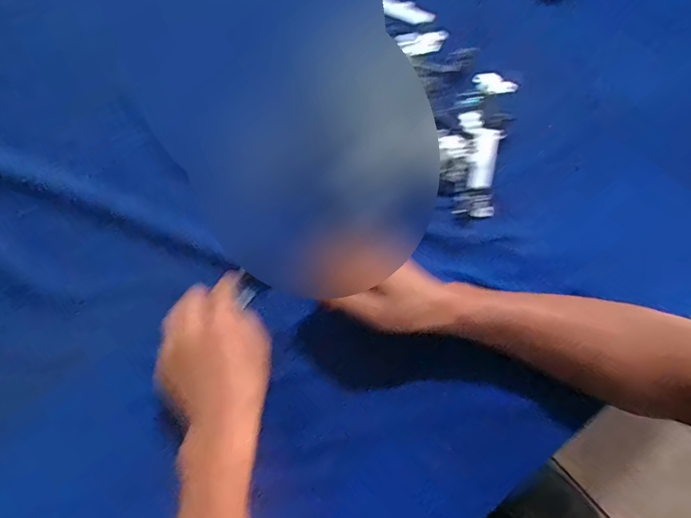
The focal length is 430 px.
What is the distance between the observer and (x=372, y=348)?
42.9cm

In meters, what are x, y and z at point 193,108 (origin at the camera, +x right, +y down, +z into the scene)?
(-0.245, -0.242, 0.693)

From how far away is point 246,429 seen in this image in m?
0.354

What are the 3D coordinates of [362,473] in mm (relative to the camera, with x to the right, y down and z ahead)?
(17, 211, 423)

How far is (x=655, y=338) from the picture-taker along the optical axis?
0.357m

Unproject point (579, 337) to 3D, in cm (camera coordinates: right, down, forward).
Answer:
(20.3, 6.8, 37.2)

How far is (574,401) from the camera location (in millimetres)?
393

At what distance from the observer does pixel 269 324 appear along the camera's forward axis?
1.426 feet

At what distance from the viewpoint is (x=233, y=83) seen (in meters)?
0.689

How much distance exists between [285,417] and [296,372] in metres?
0.046

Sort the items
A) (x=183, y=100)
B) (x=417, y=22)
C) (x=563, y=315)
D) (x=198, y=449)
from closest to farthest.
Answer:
(x=198, y=449)
(x=563, y=315)
(x=417, y=22)
(x=183, y=100)

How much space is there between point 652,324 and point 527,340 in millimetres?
102

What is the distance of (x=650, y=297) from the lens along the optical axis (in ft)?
3.949

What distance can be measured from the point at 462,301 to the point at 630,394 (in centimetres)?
15.7

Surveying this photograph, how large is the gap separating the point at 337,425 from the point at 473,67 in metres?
0.413

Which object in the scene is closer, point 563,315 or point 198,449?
point 198,449

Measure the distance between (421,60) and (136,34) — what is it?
0.490 metres

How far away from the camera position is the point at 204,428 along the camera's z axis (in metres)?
0.350

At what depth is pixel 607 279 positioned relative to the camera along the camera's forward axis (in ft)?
3.963

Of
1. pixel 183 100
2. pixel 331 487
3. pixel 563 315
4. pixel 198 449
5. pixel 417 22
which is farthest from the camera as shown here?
pixel 183 100

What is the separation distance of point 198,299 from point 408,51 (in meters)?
0.373

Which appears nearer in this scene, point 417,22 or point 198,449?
point 198,449

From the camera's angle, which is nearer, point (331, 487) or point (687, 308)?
point (331, 487)
